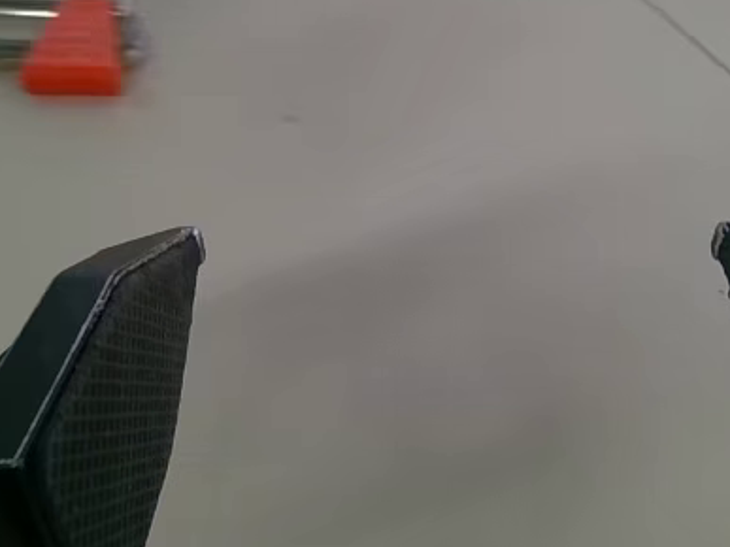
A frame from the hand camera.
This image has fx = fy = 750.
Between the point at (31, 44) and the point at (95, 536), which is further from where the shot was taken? point at (31, 44)
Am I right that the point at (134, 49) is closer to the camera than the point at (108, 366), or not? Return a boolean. false
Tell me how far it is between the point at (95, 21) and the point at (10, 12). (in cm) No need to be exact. 3
